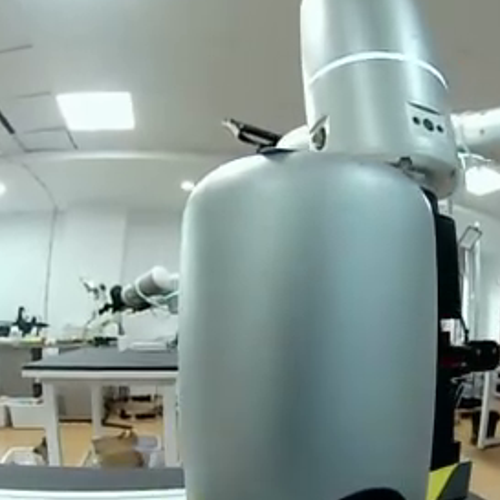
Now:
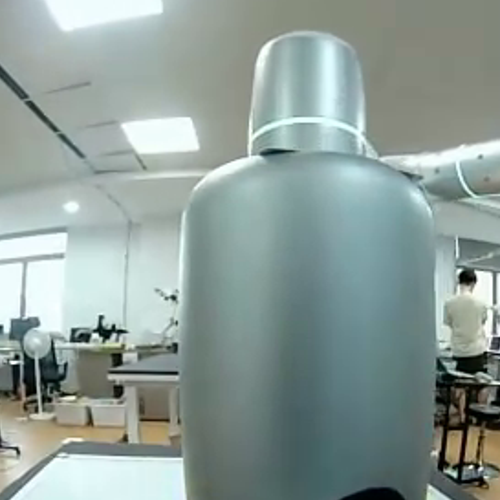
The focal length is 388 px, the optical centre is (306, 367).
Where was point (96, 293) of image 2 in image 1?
[18, 284]
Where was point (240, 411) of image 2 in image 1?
moved
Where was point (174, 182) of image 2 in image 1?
[106, 164]
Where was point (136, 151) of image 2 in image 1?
[68, 127]
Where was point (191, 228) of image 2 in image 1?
moved
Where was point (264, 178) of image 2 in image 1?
moved
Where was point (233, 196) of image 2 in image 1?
moved
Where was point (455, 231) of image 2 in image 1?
hidden
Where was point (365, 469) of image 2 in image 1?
moved
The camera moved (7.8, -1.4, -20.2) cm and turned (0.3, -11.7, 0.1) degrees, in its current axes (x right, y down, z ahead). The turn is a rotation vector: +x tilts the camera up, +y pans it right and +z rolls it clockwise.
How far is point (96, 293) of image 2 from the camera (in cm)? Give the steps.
Match in image 1: (18, 284)
Lens distortion: too large to triangulate
Depth ≈ 483.1 cm
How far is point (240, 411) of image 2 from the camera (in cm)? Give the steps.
Match in image 1: it moved, so can't triangulate
Depth ≈ 7.0 cm
